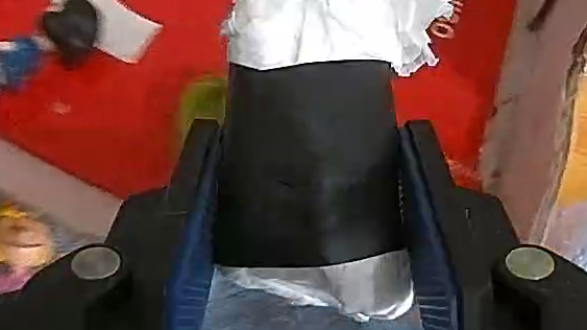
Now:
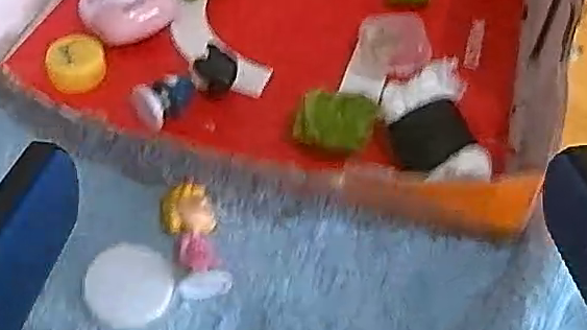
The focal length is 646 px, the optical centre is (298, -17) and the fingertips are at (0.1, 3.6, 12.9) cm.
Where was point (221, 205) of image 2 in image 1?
[60, 234]
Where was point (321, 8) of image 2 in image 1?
out of view
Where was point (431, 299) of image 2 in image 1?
out of view
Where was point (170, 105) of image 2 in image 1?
[5, 79]
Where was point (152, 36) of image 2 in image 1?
out of view
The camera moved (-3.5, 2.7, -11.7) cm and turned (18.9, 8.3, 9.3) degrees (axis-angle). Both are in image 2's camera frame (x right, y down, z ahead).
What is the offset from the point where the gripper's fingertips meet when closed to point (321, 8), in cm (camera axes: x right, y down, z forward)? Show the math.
In image 1: out of view, so can't triangulate
Depth by eye ≈ 34.6 cm
Right of the camera = (x - centre x) · depth / focal length = (321 - 298) · 34.6 / 646 = 1.2 cm
Down from the camera = (y - centre y) · depth / focal length = (8 - (-17)) · 34.6 / 646 = 1.3 cm
From the fingertips = (right, down, depth) - fingertips = (1.2, 1.3, 34.6) - (0.1, 3.6, 12.9) = (1.1, -2.3, 21.7) cm
If I closed now, would that point be between the fingertips? no
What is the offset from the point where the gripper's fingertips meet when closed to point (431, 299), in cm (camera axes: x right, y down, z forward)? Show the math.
In image 1: out of view, so can't triangulate
Depth by eye ≈ 21.9 cm
Right of the camera ≈ 5.0 cm
Down from the camera ≈ 11.9 cm
From the fingertips = (right, down, depth) - fingertips = (5.0, 11.9, 21.9) - (0.1, 3.6, 12.9) = (4.9, 8.3, 9.0) cm
If I closed now, would that point be between the fingertips? no
